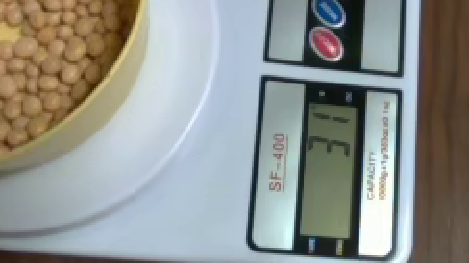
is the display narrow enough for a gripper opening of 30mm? Yes
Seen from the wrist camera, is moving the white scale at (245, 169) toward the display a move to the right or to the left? Right
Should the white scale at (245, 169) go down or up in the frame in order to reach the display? Up
